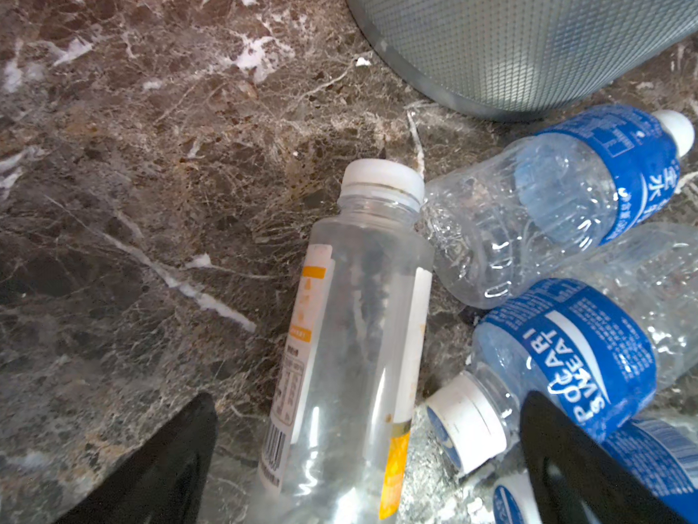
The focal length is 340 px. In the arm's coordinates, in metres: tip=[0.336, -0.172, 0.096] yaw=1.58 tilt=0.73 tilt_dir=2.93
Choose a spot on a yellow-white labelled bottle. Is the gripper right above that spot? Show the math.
Yellow-white labelled bottle: pixel (352, 343)
Spot straight below the gripper: (346, 387)
Offset right in the image ≈ 0.002 m
Offset up in the image ≈ 0.014 m
Image right, in the arm's axes = (cos(yaw), sin(yaw)) = (cos(1.58), sin(1.58)) = (-0.009, 1.000)
Image up, in the arm's axes = (-sin(yaw), cos(yaw)) = (-1.000, -0.009)
Move = offset right × image right + offset up × image up = 0.002 × (-0.009, 1.000) + 0.014 × (-1.000, -0.009) = (-0.014, 0.002) m
Target = tip + move = (0.336, -0.172) + (-0.014, 0.002) = (0.322, -0.170) m
Distance to move = √((-0.014)² + 0.002²) = 0.014 m
Lined up (within 0.02 m)? 0.014 < 0.02, so yes
